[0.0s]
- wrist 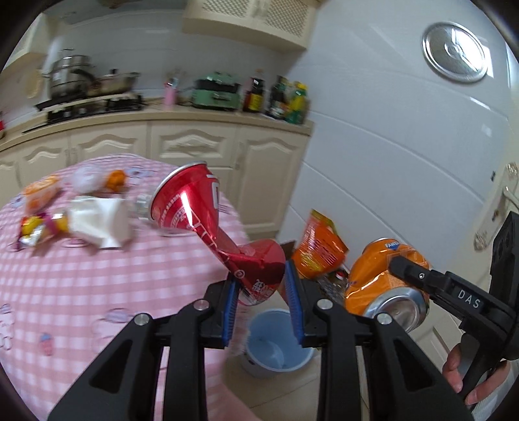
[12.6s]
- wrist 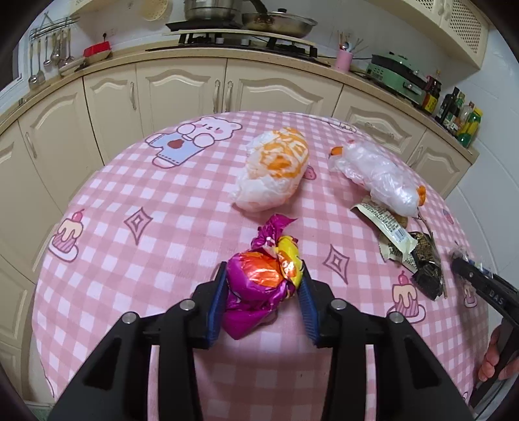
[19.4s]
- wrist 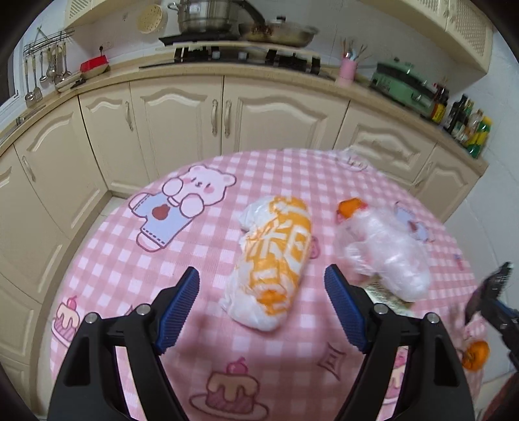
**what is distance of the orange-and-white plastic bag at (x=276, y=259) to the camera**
about 4.6 inches

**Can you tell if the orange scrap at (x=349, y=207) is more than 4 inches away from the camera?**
yes

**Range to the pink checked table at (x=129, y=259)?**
about 6.0 inches

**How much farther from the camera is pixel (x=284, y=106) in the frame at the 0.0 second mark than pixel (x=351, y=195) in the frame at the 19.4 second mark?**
28.7 inches

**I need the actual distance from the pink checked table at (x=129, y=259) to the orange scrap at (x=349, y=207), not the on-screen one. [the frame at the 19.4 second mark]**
about 9.5 inches

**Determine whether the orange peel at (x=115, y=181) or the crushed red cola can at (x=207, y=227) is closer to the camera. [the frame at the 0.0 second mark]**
the crushed red cola can

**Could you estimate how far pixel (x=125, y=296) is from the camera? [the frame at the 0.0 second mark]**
about 5.9 inches

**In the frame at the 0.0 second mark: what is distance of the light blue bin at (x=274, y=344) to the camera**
about 30.0 inches

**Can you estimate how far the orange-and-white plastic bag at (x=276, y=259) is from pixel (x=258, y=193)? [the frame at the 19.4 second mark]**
about 4.9 inches

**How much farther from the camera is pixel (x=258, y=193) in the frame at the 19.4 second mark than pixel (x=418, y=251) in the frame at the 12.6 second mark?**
3.1 inches

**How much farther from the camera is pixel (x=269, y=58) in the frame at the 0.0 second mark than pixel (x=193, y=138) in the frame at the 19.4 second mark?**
17.2 inches

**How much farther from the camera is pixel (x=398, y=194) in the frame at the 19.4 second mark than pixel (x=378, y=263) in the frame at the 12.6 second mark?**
4.8 inches

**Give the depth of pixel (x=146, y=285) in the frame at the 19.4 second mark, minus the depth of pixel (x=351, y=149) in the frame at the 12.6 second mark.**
-2.0 inches

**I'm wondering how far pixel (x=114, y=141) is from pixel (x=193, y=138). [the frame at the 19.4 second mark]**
about 18.0 inches

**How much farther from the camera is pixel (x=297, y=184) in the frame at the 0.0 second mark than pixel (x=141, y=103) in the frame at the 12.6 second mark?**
20.6 inches

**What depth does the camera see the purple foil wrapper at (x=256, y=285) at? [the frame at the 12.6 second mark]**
about 3.8 inches

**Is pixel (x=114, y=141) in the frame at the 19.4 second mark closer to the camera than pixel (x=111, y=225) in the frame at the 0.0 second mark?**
no

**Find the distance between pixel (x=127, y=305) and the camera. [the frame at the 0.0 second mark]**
about 5.6 inches

